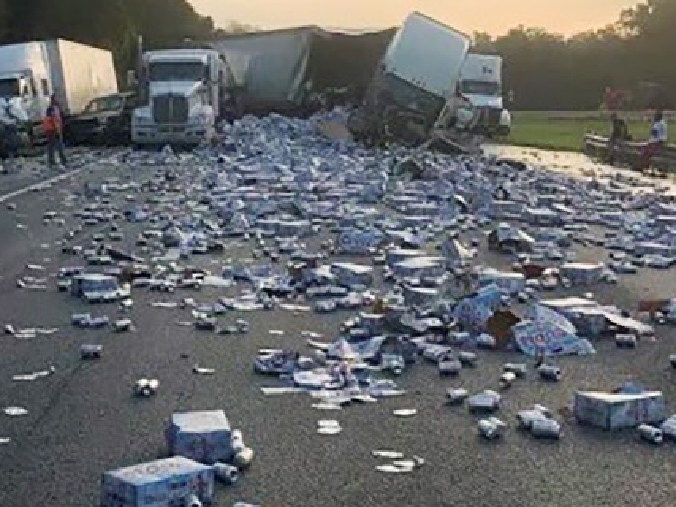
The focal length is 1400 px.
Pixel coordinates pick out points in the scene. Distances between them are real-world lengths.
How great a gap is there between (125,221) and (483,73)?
129 ft

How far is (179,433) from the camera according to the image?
253 inches

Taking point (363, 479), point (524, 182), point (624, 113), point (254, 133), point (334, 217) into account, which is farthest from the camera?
point (624, 113)

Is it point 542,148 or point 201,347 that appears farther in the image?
point 542,148

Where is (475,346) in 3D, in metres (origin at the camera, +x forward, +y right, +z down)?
(9.51, 0.93, 0.63)

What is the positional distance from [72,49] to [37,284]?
3867 centimetres

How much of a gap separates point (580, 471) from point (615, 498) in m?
0.43

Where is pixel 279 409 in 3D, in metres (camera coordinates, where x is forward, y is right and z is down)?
(7.56, -0.32, 0.84)

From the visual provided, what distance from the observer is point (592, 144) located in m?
43.7

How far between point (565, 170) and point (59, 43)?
21.5m

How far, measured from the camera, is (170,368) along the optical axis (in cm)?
873

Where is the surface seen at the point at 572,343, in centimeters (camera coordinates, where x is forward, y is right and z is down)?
(946, 157, 60)

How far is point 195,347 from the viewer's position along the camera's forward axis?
9.53m

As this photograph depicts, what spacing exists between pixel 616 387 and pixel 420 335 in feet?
6.33

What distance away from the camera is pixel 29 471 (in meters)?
6.27

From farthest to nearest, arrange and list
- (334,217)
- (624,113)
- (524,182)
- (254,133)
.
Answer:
(624,113) → (254,133) → (524,182) → (334,217)

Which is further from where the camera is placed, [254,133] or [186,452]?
[254,133]

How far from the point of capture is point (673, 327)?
34.6 ft

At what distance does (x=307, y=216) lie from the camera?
1945 centimetres

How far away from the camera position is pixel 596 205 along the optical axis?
2262 centimetres

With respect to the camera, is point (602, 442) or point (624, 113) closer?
point (602, 442)

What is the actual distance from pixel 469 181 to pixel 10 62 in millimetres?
22489

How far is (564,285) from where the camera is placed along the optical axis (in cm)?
1274
